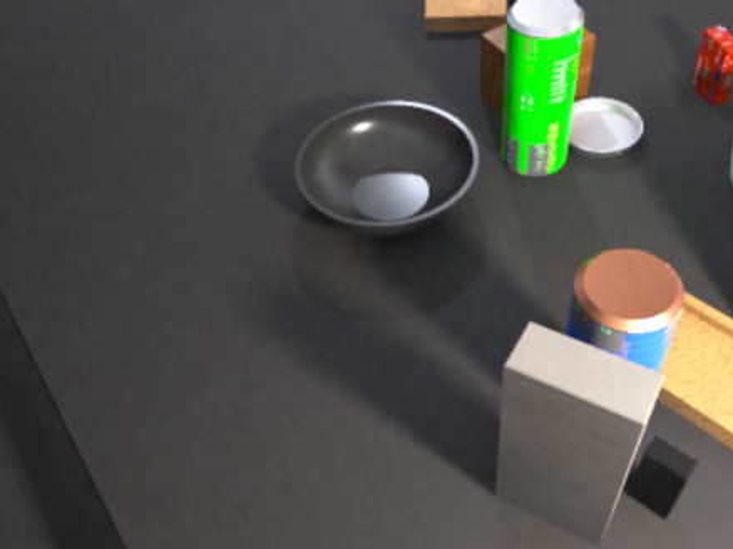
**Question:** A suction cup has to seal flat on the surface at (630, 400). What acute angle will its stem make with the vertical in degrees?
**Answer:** ~0°

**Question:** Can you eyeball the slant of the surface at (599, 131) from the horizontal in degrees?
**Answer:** ~0°

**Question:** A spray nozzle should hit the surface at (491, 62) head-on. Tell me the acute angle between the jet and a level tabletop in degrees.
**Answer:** ~0°

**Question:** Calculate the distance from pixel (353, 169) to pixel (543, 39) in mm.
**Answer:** ~190 mm

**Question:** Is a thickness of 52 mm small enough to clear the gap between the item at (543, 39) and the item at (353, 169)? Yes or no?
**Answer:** No

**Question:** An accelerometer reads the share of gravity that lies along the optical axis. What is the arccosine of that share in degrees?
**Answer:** ~41°

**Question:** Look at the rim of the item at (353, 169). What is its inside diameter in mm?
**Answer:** ~134 mm

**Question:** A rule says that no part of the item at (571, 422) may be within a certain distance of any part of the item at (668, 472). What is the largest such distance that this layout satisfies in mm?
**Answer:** ~10 mm

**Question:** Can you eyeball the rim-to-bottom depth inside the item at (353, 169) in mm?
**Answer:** ~36 mm

